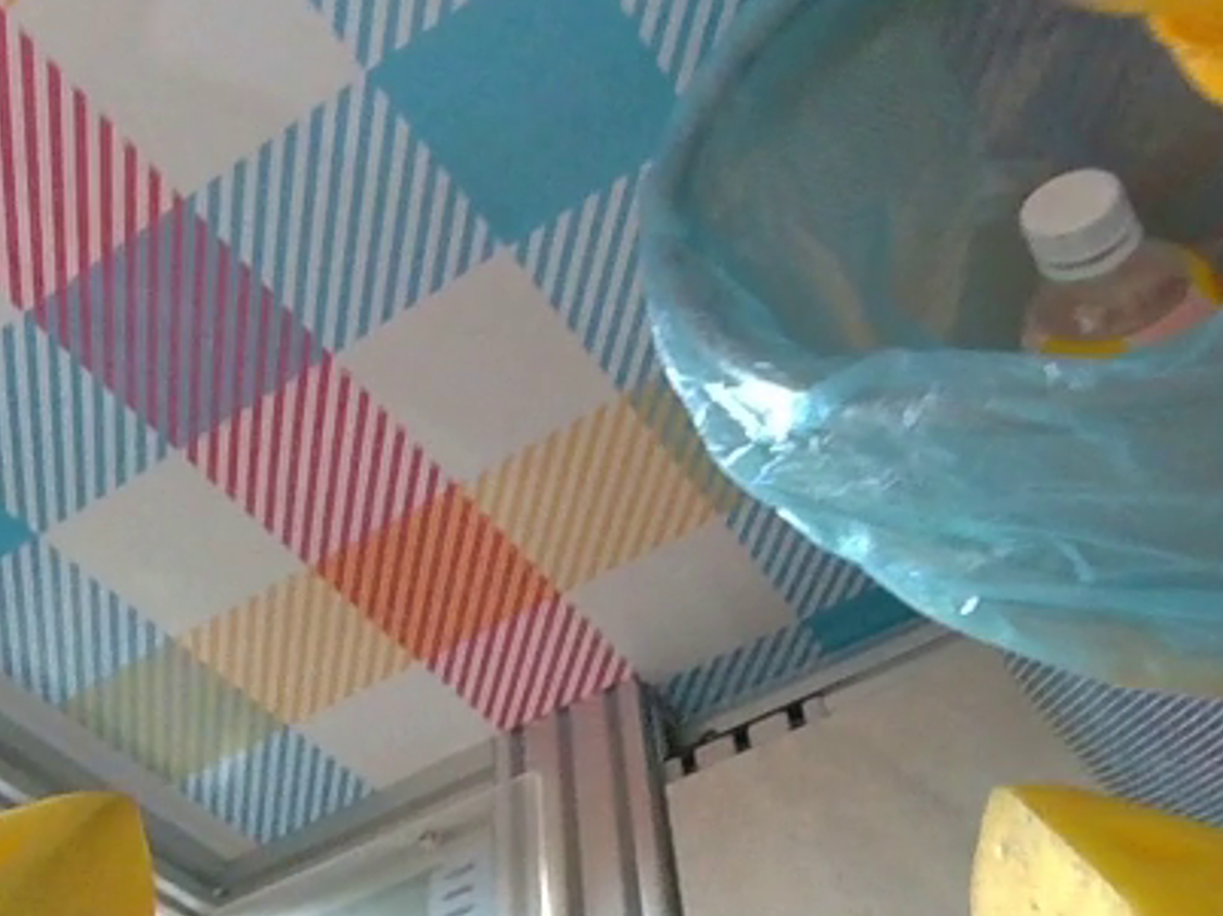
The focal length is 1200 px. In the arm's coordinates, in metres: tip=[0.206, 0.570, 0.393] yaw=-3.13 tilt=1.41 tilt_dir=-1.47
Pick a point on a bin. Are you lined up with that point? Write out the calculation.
Bin: pixel (1011, 488)
Where the gripper would land if it went straight down: below the picture
Error right in the picture ≈ 0.041 m
Error up in the picture ≈ 0.123 m
Picture right, in the arm's axes = (cos(yaw), sin(yaw)) = (cos(-3.13), sin(-3.13)) = (-1.000, -0.012)
Picture up, in the arm's axes = (-sin(yaw), cos(yaw)) = (0.012, -1.000)
Move = error right · picture right + error up · picture up = 0.041 · (-1.000, -0.012) + 0.123 · (0.012, -1.000) = (-0.040, -0.123) m
Goal = tip + move = (0.206, 0.570) + (-0.040, -0.123) = (0.166, 0.447) m
Distance to move = √((-0.040)² + (-0.123)²) = 0.129 m
Lined up (within 0.02 m)? 0.129 ≥ 0.02, so no
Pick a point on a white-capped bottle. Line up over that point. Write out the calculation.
White-capped bottle: pixel (1078, 260)
Where the gripper would land if it went straight down: below the picture
Error right in the picture ≈ 0.087 m
Error up in the picture ≈ 0.262 m
Picture right, in the arm's axes = (cos(yaw), sin(yaw)) = (cos(-3.13), sin(-3.13)) = (-1.000, -0.012)
Picture up, in the arm's axes = (-sin(yaw), cos(yaw)) = (0.012, -1.000)
Move = error right · picture right + error up · picture up = 0.087 · (-1.000, -0.012) + 0.262 · (0.012, -1.000) = (-0.084, -0.263) m
Goal = tip + move = (0.206, 0.570) + (-0.084, -0.263) = (0.122, 0.307) m
Distance to move = √((-0.084)² + (-0.263)²) = 0.276 m
Lined up before the move (within 0.02 m)? 0.276 ≥ 0.02, so no
